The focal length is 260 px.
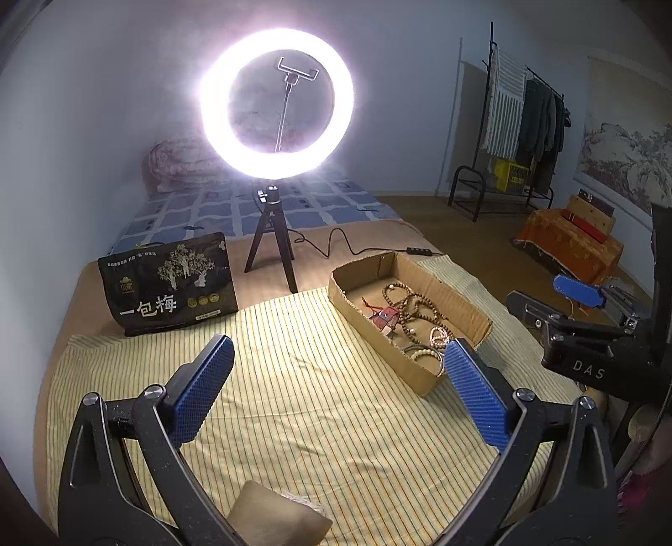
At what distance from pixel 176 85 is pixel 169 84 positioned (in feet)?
0.151

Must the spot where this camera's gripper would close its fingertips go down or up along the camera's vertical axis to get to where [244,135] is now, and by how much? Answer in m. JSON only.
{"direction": "up", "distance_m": 0.234}

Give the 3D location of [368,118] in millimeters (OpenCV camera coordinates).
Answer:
(228, -1050, 1626)

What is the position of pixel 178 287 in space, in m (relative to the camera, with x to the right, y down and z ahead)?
(-0.257, 0.035, 0.363)

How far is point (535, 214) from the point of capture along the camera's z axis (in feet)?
4.300

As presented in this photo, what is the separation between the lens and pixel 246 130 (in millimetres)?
342

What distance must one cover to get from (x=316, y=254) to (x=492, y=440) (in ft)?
1.872

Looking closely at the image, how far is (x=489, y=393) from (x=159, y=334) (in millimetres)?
461

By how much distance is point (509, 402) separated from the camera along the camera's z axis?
0.062 meters

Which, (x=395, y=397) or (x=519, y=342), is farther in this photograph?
(x=519, y=342)

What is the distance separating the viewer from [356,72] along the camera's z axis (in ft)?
4.563

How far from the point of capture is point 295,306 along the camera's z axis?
0.457 metres

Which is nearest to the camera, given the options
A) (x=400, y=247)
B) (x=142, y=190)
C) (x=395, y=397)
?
(x=395, y=397)

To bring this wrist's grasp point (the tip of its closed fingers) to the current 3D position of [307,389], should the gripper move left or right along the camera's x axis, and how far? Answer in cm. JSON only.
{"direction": "left", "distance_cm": 4.0}

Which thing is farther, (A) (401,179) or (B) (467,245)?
(A) (401,179)

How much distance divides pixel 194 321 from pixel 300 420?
0.244 m

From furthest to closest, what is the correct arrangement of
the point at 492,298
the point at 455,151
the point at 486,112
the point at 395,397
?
the point at 455,151 > the point at 486,112 > the point at 492,298 > the point at 395,397

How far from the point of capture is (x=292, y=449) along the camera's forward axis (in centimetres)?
25.0

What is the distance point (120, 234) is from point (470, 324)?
3.449 feet

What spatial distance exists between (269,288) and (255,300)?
4.2 centimetres

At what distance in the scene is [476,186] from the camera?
5.766ft

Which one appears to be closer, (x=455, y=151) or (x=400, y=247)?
(x=400, y=247)

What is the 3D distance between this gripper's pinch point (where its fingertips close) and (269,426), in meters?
0.234

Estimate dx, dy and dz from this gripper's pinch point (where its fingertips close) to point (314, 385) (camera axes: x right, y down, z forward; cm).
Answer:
(-3.0, 13.0, 19.9)

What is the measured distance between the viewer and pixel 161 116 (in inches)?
39.79

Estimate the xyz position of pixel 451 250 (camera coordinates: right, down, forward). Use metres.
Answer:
(0.656, -0.087, 1.387)

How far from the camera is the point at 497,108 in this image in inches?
55.94
